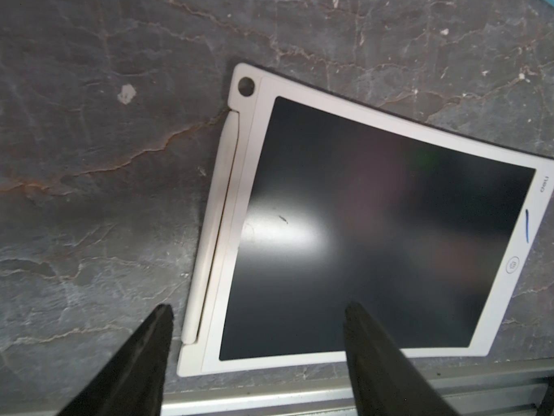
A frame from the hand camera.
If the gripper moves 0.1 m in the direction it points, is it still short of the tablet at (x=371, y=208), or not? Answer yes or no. no
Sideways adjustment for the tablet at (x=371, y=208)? right by 0.070 m
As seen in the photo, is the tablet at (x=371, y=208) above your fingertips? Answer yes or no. yes
